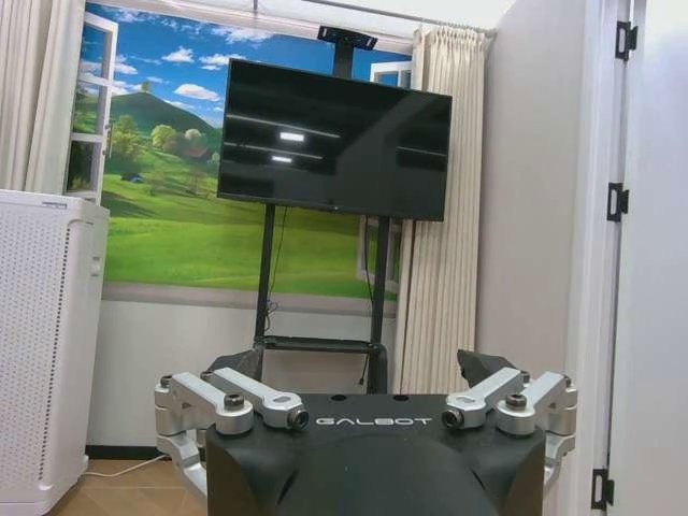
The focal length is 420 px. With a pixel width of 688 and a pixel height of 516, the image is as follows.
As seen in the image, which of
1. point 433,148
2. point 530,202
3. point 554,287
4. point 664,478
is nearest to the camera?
point 664,478

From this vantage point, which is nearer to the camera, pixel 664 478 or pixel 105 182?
pixel 664 478

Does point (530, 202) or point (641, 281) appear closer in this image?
point (641, 281)

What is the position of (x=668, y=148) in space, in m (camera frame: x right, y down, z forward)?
(1.041, -0.358, 1.312)

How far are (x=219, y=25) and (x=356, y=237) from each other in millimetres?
1167

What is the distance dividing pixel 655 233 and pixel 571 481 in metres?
0.826

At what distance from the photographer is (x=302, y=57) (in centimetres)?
198.2

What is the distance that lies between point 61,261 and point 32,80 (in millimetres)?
878

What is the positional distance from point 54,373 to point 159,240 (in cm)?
71.9

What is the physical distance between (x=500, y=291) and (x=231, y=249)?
1207 mm

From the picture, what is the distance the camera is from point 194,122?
189.8 centimetres

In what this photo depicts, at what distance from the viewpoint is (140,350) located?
185.1 cm

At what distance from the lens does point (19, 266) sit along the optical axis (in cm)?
129.9

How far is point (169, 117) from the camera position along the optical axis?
1.881m

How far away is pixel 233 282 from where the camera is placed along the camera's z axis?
1.918m

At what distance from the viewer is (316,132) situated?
172.7cm

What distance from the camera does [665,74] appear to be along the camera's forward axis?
131.8 centimetres

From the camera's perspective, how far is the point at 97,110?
1.832 meters

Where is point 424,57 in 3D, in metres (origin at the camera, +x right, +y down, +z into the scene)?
(0.409, -0.980, 1.996)

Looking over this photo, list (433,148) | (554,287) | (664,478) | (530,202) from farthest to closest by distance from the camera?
(433,148) → (530,202) → (554,287) → (664,478)

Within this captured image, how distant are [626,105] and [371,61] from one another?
113.6 cm

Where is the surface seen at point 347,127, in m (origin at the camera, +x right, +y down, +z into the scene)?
(0.038, -0.563, 1.751)

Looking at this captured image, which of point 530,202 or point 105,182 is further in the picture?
point 105,182
